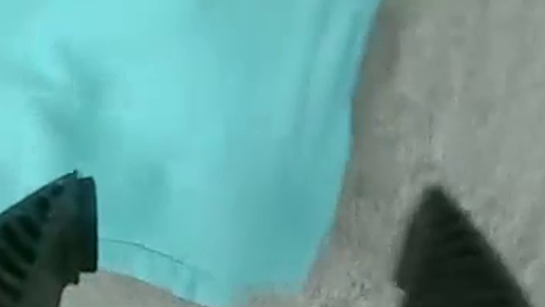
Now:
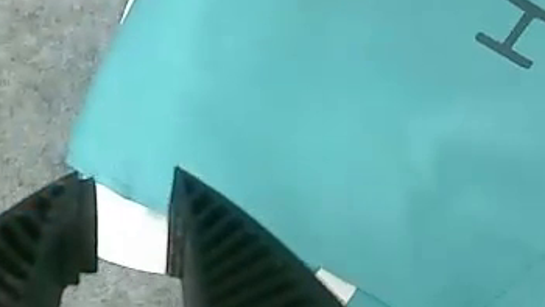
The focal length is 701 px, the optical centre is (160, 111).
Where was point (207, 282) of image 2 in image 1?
on the gripper
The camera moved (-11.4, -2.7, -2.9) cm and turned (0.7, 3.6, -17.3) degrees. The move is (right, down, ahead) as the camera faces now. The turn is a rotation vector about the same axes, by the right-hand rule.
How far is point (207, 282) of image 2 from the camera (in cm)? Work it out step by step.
Same point in image 1: it moves with the camera, so can't triangulate
Depth by eye ≈ 10.6 cm
